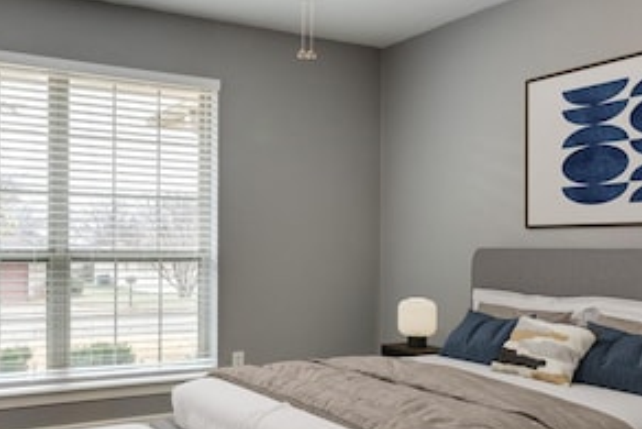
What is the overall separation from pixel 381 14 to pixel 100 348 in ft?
9.19

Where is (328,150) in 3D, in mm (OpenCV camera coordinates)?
(37, -457, 5237)

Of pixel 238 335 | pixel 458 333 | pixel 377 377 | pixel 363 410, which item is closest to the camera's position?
pixel 363 410

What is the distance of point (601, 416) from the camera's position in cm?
258

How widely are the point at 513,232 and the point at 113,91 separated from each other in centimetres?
261

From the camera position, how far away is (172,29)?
458 cm

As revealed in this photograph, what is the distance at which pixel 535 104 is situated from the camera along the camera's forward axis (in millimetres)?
4362

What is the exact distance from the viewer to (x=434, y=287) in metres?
4.99

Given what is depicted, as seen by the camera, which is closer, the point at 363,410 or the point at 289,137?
the point at 363,410

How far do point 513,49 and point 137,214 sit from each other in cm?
253

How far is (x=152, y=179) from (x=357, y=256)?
5.53ft

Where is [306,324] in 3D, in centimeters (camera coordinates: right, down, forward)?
(-12, 80, 509)

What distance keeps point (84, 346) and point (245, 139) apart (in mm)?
1744

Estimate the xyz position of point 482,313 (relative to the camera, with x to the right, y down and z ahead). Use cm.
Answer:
(87, 55, 402)

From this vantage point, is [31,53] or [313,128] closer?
[31,53]

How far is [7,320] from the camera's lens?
3.93 meters

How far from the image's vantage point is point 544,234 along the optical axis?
431cm

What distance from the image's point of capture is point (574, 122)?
4138mm

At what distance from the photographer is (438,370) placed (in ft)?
10.5

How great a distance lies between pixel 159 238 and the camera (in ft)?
14.8

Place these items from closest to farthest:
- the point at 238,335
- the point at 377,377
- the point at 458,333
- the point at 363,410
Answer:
the point at 363,410 → the point at 377,377 → the point at 458,333 → the point at 238,335

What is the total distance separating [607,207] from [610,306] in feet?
1.95
